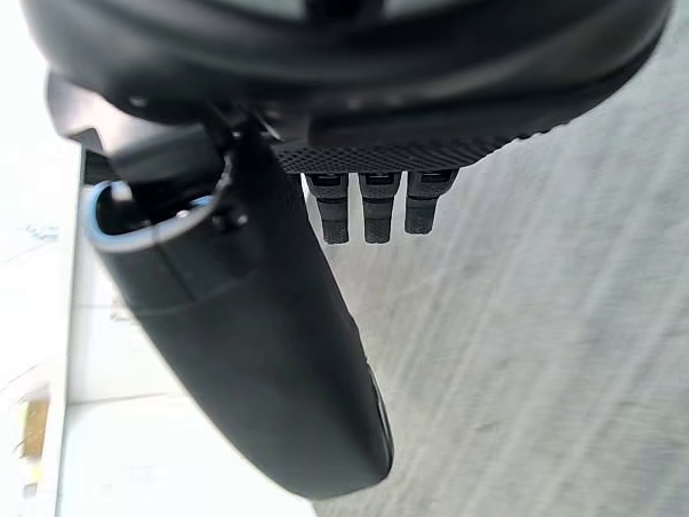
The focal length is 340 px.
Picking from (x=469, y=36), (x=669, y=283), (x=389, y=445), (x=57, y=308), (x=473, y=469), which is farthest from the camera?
(x=57, y=308)

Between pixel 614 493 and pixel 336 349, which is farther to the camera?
pixel 614 493

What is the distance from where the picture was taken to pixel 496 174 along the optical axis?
77.2 centimetres

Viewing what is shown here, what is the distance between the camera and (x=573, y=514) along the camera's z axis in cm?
57.2

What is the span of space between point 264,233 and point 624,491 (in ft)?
2.48

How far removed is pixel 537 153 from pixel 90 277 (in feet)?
4.30

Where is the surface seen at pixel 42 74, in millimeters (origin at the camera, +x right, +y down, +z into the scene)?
(-1098, -667, 1293)

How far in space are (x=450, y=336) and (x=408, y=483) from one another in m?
0.41

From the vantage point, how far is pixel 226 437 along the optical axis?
0.06 meters

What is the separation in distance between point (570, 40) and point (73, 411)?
5.506 feet

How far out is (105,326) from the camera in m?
1.21

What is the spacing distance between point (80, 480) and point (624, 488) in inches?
54.45

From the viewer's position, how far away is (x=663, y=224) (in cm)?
52.4

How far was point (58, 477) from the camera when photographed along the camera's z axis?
1015 mm

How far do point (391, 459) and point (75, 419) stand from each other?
1593mm

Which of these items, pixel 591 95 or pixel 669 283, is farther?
pixel 669 283

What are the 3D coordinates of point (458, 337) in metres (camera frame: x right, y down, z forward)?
(0.269, 0.189, 0.805)

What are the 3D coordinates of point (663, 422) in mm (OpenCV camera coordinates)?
(481, 247, 494)

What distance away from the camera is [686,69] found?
518 mm

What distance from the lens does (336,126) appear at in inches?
2.37

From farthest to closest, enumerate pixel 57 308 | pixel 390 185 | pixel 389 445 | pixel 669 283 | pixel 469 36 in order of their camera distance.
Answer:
pixel 57 308 > pixel 669 283 > pixel 390 185 > pixel 389 445 > pixel 469 36

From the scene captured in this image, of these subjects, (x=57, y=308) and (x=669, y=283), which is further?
(x=57, y=308)

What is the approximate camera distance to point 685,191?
0.51m
